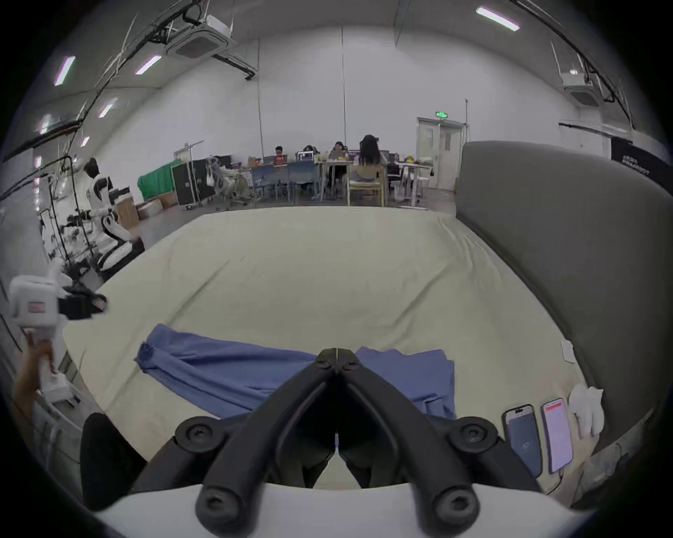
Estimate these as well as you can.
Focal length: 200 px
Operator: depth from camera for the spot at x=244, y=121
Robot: 4.81 m.
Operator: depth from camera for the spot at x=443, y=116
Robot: 4.17 m.
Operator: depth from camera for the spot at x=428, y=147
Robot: 4.90 m.
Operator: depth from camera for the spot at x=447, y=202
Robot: 3.97 m.
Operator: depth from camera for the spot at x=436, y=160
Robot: 5.07 m.
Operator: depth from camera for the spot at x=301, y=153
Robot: 3.64 m.
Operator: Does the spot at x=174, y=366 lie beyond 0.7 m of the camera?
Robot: No.
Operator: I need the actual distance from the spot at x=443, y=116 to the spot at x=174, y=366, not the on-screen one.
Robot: 7.02 m.
